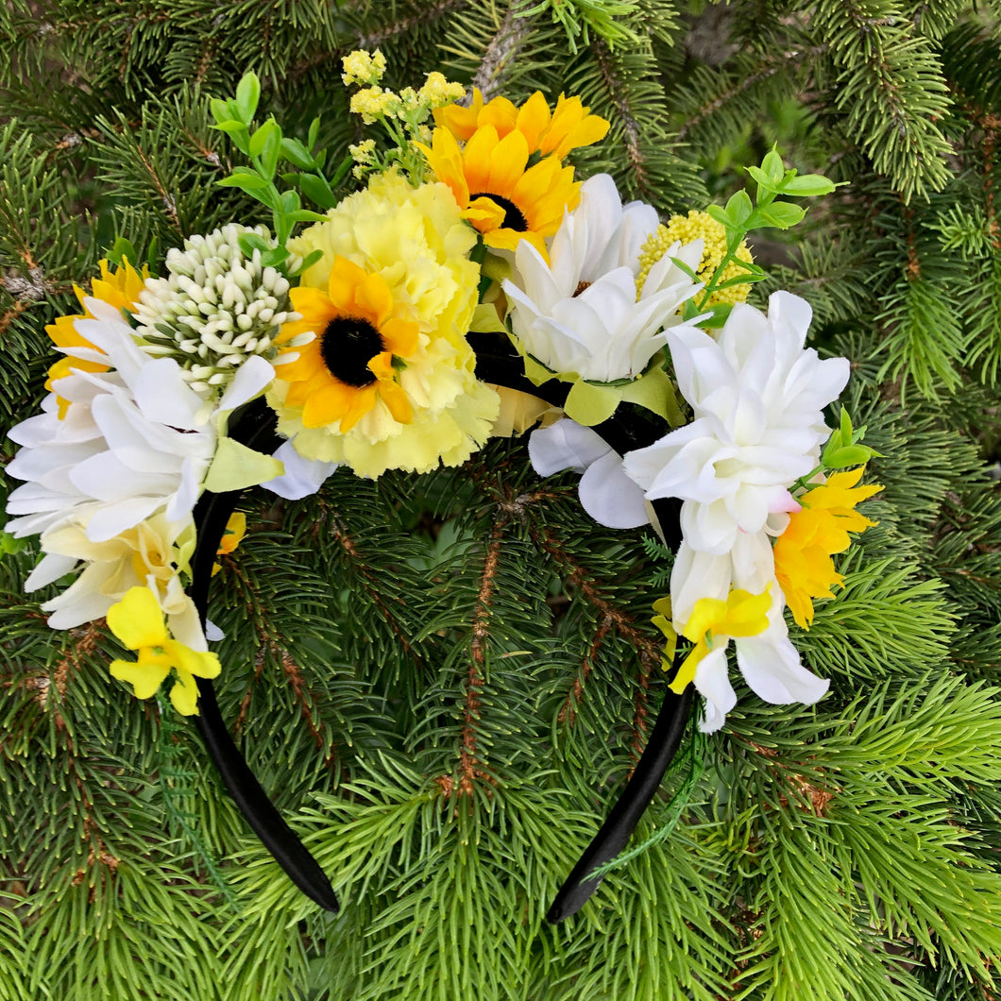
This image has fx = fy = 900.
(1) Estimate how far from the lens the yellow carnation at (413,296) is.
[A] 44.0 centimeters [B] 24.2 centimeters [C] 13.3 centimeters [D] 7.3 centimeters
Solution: [B]
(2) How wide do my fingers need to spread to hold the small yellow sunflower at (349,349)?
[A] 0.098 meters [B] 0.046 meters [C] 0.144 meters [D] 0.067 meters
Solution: [B]
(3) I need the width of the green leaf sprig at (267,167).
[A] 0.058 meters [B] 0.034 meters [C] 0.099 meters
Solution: [B]
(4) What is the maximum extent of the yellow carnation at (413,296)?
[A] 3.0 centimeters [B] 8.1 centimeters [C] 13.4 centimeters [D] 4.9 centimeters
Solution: [B]
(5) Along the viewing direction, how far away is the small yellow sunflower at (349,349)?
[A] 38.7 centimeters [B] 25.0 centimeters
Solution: [B]
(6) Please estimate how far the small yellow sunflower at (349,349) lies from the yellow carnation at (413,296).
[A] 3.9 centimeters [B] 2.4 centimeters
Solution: [B]
